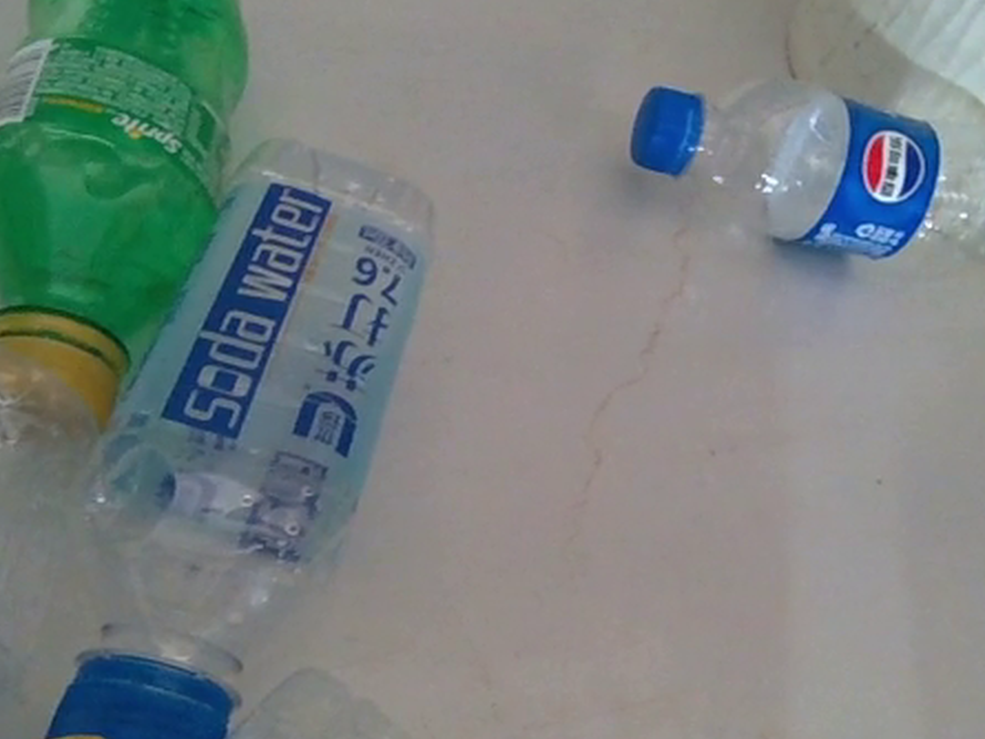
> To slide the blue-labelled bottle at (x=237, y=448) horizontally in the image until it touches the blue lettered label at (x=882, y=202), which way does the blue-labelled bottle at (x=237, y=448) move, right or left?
right
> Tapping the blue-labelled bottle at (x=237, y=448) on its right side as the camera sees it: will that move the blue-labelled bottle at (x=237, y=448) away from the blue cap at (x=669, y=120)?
yes
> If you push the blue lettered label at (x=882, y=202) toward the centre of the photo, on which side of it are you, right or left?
right
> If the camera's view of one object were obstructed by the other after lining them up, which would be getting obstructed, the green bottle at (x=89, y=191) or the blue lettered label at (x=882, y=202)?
the blue lettered label
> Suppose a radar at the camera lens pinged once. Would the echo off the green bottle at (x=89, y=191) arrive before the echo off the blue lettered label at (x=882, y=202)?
yes
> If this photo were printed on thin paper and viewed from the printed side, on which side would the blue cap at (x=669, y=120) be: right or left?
right
